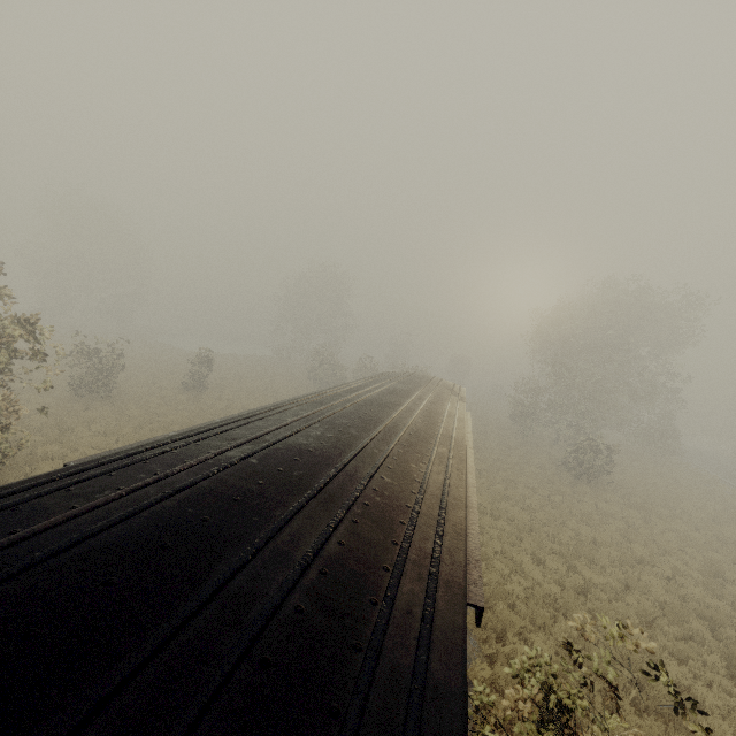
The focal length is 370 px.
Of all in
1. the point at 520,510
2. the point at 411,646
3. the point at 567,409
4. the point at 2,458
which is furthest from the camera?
the point at 567,409

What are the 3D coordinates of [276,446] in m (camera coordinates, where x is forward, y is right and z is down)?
(3.99, -0.99, 0.85)

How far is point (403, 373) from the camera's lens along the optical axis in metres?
14.4

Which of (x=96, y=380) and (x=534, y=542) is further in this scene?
(x=96, y=380)

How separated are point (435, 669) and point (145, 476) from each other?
98.8 inches

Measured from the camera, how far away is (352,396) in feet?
25.7

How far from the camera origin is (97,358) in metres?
21.2

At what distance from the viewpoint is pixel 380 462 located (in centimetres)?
411

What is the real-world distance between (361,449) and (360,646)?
2591 millimetres

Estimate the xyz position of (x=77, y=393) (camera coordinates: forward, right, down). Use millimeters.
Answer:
(20984, -16558, 1475)

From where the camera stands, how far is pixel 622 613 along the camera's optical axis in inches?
422

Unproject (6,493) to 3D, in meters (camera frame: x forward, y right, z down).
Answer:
(2.59, -2.54, 0.88)

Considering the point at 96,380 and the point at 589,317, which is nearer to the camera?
the point at 96,380

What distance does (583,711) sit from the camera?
13.3 ft

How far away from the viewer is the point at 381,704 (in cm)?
159

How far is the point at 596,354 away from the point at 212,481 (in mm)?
30658

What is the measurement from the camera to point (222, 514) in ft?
8.19

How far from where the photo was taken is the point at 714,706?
26.9ft

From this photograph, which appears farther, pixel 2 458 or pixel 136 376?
pixel 136 376

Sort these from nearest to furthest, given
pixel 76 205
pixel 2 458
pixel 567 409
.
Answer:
pixel 2 458, pixel 567 409, pixel 76 205

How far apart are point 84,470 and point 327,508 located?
2.10 metres
